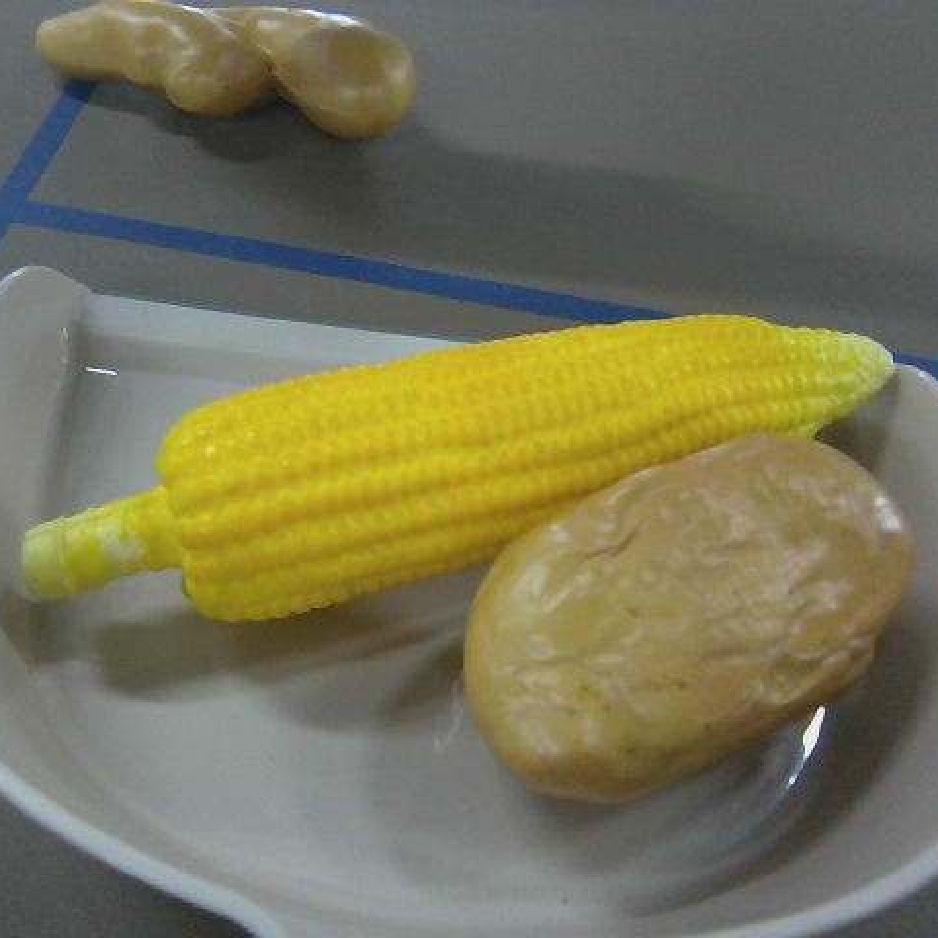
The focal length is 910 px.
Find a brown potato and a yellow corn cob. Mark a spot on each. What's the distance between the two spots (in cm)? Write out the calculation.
Brown potato: pixel (653, 630), depth ≈ 15.8 cm
Yellow corn cob: pixel (333, 487), depth ≈ 17.7 cm
Gap in the image plane ≈ 6.2 cm
Depth gap = 17.7 − 15.8 = 1.9 cm
Straight-line distance = √(gap in the image plane² + depth gap²) = √(6.2² + 1.9²) = 6.5 cm
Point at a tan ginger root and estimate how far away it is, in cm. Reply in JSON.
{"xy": [210, 59], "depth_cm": 30.0}
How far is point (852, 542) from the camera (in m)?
0.166
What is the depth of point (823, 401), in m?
0.211
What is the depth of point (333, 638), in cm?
21.0
